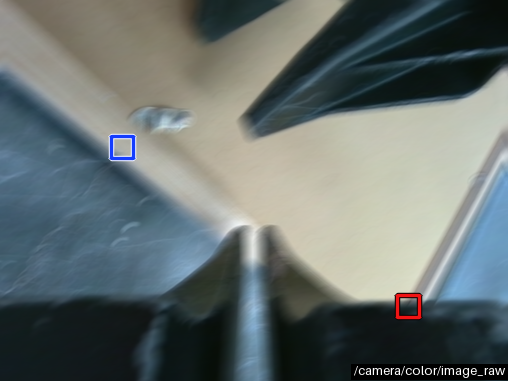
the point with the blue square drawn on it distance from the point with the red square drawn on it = 11.2 centimeters
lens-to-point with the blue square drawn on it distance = 12.3 centimeters
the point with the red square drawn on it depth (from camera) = 3.3 centimeters
